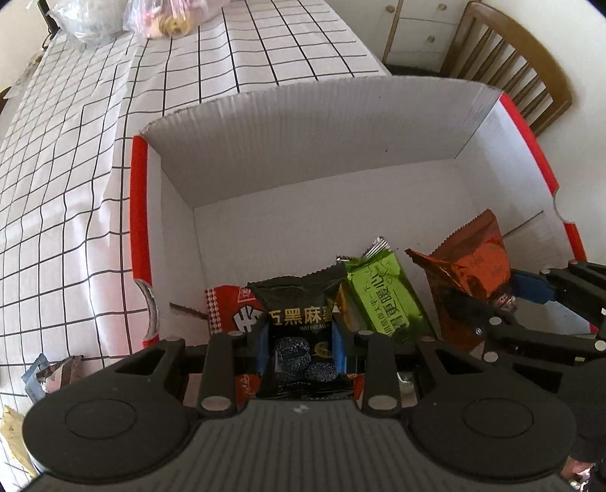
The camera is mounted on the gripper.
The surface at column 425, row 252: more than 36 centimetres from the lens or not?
No.
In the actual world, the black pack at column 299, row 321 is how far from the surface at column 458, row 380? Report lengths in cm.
8.5 centimetres.
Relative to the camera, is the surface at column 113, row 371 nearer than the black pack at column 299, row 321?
Yes.
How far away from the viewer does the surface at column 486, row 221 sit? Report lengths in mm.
172 millimetres.
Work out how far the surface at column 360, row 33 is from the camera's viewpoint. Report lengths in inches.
23.9 inches.
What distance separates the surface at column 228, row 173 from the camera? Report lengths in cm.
20.8 centimetres.
